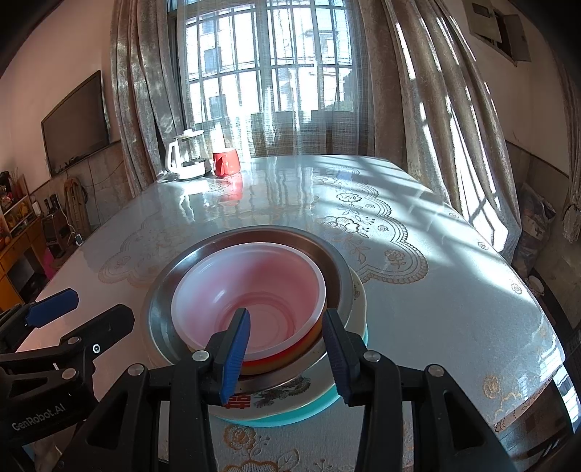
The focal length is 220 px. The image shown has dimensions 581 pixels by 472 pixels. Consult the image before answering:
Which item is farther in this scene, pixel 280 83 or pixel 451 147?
pixel 280 83

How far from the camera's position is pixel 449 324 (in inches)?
7.81

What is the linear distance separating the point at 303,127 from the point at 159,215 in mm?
862

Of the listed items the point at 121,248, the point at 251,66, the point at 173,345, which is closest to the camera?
the point at 173,345

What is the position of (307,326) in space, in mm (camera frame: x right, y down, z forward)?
(13, 44, 132)

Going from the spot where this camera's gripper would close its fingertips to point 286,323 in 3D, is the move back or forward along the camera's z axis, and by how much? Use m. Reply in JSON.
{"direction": "forward", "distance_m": 0.062}

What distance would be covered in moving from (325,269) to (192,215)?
386 millimetres

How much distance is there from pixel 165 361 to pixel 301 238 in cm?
15.6

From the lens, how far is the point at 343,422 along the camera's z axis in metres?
0.139

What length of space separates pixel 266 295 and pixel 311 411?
113 millimetres

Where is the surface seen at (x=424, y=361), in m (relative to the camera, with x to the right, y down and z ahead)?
(0.137, 0.106, 0.171)

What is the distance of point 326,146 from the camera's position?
3.593 feet

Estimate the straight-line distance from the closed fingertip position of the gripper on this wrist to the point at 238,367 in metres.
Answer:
0.049

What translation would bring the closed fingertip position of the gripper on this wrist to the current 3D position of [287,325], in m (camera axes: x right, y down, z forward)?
(0.000, 0.026, 0.061)

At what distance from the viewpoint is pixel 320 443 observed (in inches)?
4.97

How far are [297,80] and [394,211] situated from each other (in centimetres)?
94.7

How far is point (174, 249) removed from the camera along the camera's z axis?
358 mm

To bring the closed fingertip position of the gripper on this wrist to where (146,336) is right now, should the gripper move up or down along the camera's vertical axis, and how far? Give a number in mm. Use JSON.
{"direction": "down", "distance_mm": 25}

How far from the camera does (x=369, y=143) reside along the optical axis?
1.004m

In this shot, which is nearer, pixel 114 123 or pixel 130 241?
pixel 130 241

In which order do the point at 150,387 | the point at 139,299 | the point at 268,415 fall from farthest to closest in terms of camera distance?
the point at 139,299
the point at 268,415
the point at 150,387

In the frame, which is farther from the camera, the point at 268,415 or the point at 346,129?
the point at 346,129

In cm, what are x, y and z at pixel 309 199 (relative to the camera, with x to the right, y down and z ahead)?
(5.2, -12.1, 48.5)

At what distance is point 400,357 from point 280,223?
11.77 inches

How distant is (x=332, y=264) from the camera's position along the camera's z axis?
0.592 feet

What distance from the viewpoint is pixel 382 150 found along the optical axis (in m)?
0.931

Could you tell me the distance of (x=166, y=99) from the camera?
849 millimetres
